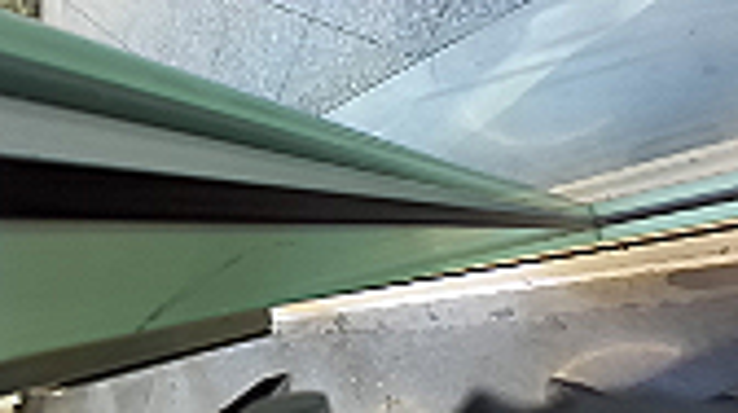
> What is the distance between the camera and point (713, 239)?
Its depth is about 740 mm.
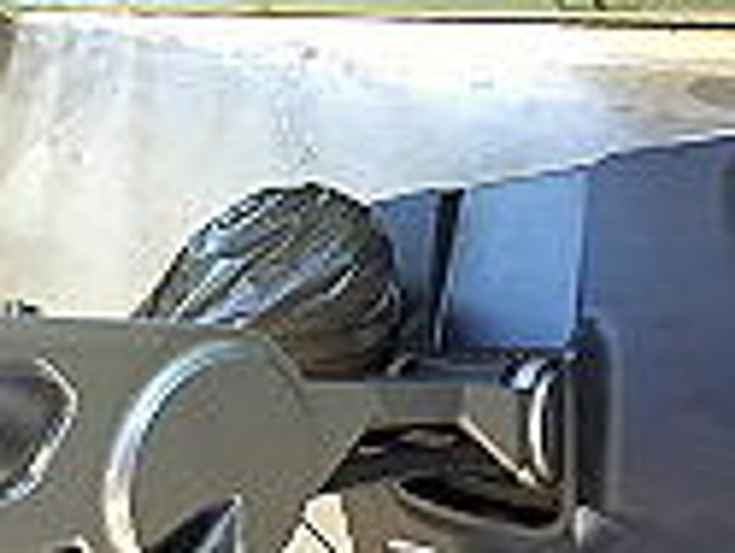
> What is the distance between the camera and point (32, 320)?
Its depth is about 191 mm.
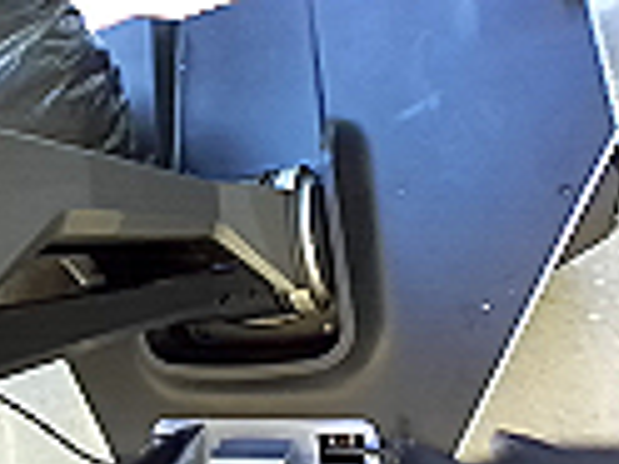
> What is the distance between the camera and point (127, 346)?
Its depth is about 464 mm.
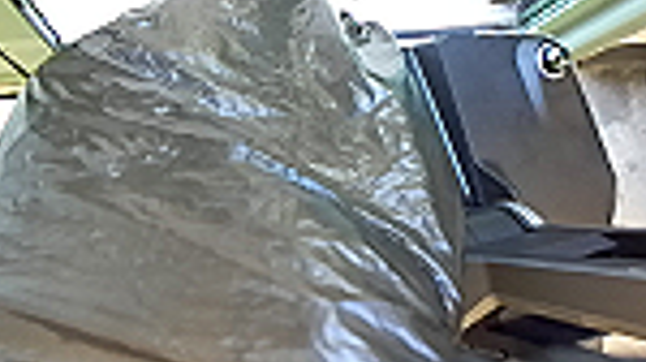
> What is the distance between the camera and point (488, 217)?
Its depth is about 412 mm.
